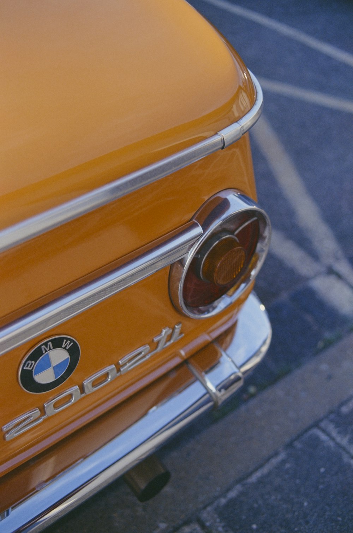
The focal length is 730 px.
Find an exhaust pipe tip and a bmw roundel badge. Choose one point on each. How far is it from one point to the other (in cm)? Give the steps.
Exhaust pipe tip: pixel (147, 478), depth ≈ 91.2 cm
Bmw roundel badge: pixel (49, 364), depth ≈ 68.8 cm
Offset across the image ≈ 19.3 cm
Depth offset = 91.2 - 68.8 = 22.4 cm
Total distance = sqrt(offset across the image^2 + depth offset^2) = sqrt(19.3^2 + 22.4^2) = 29.6 cm
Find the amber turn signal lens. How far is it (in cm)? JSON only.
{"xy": [223, 262], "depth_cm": 76.1}
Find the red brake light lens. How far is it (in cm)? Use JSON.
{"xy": [220, 255], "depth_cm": 75.7}
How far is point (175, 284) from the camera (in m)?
0.750
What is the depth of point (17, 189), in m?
0.619
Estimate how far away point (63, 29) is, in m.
0.714
